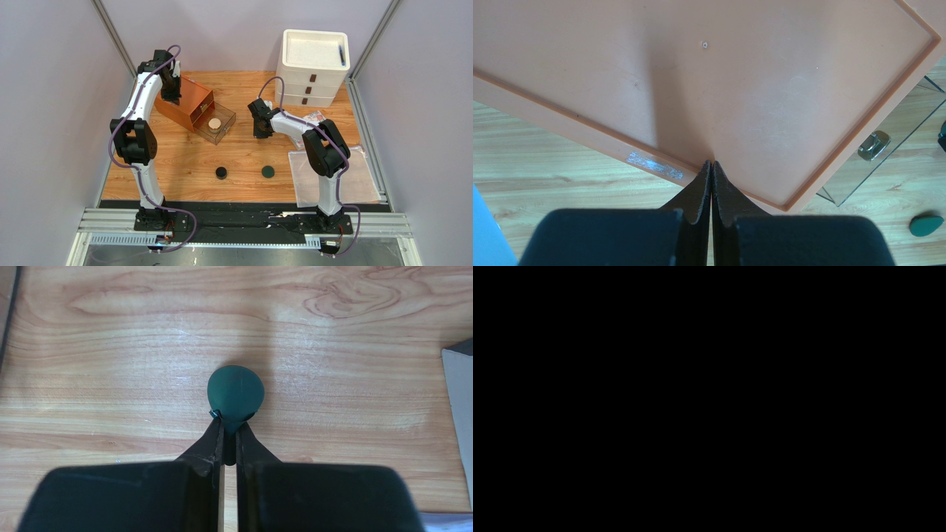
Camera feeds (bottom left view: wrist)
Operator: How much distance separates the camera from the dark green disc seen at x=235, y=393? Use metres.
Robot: Estimated at 0.128 m.
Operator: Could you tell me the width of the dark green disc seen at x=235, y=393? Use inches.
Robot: I'd estimate 1.3 in.
